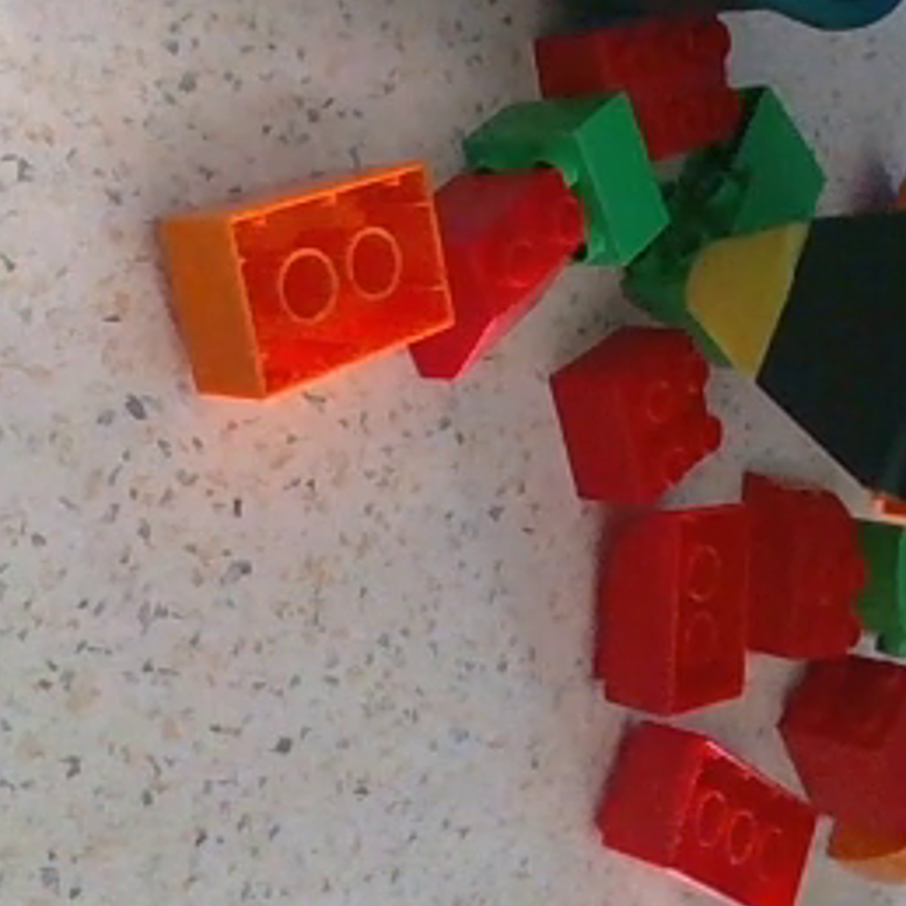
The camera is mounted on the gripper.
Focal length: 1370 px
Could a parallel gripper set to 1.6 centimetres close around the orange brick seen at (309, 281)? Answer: no
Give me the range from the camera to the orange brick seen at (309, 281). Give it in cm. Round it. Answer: 24 centimetres
